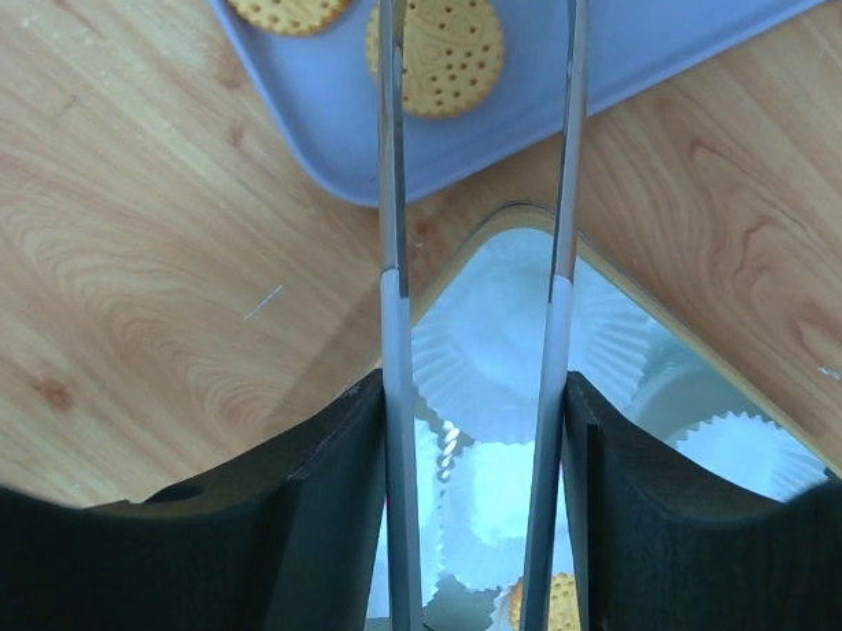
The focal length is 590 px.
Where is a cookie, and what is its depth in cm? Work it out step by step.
Location: (294, 7)
Edge pixels: (233, 7), (346, 7)
Span in the image = 346 - 233 = 113 px
True span ≈ 3.9 cm
Depth = focal length · true span / span in the image = 590 · 3.9 / 113 = 20.4 cm
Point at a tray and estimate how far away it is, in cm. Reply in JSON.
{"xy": [665, 21], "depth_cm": 20.8}
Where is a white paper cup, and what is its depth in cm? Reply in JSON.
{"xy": [479, 329], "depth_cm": 23.0}
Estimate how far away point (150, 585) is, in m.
0.050
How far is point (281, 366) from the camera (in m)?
0.249
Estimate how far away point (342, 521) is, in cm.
9.7
